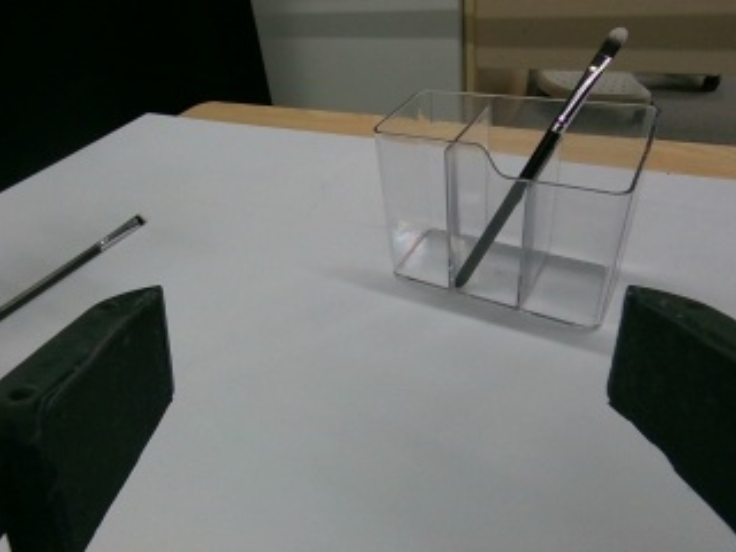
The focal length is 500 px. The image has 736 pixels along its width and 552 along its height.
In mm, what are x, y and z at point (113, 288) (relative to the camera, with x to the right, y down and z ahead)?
(-188, 9, 359)

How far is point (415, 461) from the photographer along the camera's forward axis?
0.226m

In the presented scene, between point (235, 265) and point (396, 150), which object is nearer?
point (396, 150)

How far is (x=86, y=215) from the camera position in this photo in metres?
0.454

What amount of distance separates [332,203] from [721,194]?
0.907 ft

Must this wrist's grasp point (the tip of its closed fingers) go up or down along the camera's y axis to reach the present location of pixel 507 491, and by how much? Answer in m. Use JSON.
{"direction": "down", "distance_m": 0.082}

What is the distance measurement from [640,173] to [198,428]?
24.4 cm

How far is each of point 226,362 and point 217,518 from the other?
9.3 cm

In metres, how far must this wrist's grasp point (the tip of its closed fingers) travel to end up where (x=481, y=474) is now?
0.139

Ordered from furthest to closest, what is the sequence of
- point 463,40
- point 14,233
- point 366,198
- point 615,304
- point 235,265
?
point 463,40
point 14,233
point 366,198
point 235,265
point 615,304

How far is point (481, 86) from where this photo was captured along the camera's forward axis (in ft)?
5.073

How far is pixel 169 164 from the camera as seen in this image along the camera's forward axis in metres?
0.518

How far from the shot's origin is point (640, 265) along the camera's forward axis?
307mm

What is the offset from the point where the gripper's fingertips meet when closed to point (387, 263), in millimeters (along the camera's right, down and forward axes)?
(10, -17, 228)

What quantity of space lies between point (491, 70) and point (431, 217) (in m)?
1.467

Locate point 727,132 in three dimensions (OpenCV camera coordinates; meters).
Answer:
(1.086, -0.435, 1.555)

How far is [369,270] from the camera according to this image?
337 mm

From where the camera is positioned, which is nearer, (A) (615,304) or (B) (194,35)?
(A) (615,304)

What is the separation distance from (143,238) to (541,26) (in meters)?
1.272

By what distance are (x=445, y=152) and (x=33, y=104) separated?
1390 mm

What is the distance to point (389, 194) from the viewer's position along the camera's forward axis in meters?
0.286

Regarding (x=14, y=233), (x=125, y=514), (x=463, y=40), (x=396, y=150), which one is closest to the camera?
(x=125, y=514)

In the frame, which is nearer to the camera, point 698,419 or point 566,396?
point 698,419

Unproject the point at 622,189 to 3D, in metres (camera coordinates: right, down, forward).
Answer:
(0.136, -0.046, 0.274)

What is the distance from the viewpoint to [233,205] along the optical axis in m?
0.430

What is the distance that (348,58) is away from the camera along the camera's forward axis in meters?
1.615

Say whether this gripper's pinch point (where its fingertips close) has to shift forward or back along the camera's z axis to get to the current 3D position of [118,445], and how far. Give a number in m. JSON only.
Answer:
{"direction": "back", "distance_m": 0.040}
